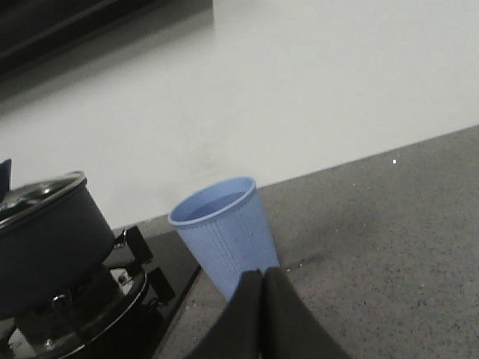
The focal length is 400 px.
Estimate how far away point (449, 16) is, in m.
0.528
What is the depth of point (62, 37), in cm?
56.1
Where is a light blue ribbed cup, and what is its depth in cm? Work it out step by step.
Location: (227, 236)
Endpoints: (194, 258), (263, 210)
Size in pixels = sqrt((263 - 194)^2 + (258 - 210)^2) = 84 px
Real size ≈ 7.0 cm
Distance from the camera = focal length * real size / size in pixels = 400 * 7.0 / 84 = 33.3 cm
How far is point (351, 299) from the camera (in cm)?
33.1
